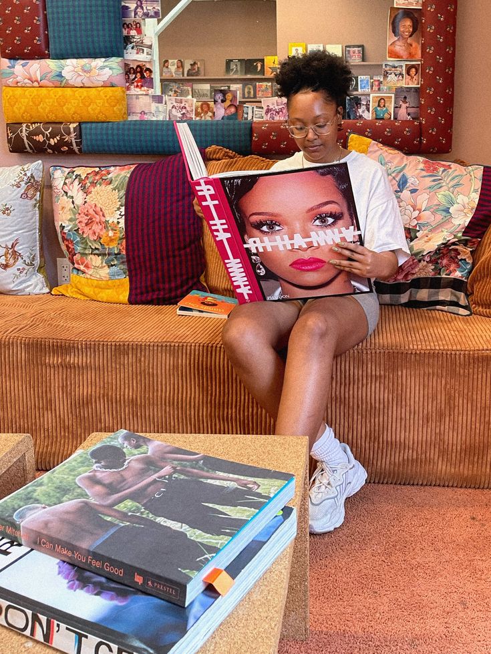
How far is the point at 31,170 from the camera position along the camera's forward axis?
7.98 feet

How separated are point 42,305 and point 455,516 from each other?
138 centimetres

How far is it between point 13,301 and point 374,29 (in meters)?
1.50

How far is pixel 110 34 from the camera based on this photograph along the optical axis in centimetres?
248

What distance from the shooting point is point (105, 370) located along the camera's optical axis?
1.88m

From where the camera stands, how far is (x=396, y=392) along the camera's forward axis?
1.79 meters

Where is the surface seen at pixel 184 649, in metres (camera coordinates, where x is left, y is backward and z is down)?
(0.06, -0.69, 0.31)

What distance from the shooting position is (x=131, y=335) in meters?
1.90

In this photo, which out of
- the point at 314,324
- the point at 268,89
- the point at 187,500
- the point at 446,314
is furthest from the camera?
the point at 268,89

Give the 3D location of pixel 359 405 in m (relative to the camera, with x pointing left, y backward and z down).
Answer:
(-0.29, -1.81, 0.20)

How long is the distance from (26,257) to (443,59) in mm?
1546

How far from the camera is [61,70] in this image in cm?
252

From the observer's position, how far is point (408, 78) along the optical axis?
238cm

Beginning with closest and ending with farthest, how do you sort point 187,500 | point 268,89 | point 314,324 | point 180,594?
point 180,594 → point 187,500 → point 314,324 → point 268,89

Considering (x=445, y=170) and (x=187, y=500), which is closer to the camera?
(x=187, y=500)

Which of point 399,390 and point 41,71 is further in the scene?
point 41,71

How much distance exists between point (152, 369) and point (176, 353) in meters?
0.08

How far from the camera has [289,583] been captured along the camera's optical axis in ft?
3.97

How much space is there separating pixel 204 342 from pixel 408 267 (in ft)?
2.12

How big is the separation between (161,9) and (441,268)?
1347 millimetres

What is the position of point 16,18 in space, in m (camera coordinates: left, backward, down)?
(0.82, -2.52, -1.10)

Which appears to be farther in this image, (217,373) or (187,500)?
(217,373)

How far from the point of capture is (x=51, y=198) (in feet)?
8.64
